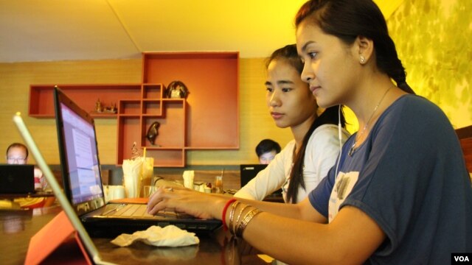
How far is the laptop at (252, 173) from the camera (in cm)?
275.0
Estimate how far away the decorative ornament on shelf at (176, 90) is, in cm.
390.0
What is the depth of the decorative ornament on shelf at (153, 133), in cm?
385.9
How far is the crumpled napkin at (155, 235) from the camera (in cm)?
67.9
